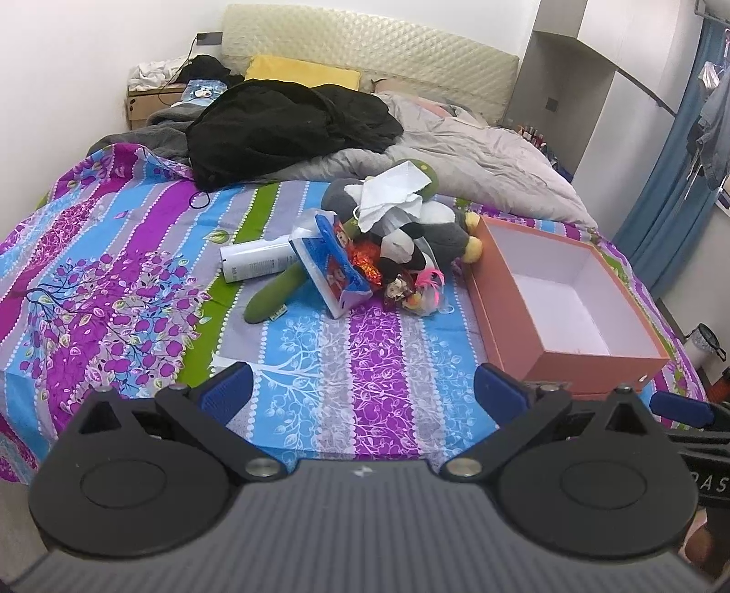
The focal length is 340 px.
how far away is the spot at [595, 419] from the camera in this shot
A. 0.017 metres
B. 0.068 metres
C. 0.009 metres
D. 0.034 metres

B

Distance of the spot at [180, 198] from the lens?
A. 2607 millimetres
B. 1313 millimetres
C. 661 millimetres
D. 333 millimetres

C

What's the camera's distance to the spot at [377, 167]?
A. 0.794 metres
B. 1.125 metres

A

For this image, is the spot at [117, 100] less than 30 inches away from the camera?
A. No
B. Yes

A

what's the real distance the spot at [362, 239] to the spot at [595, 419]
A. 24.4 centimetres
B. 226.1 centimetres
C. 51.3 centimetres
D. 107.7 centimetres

C

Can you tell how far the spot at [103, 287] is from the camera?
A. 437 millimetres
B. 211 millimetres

A

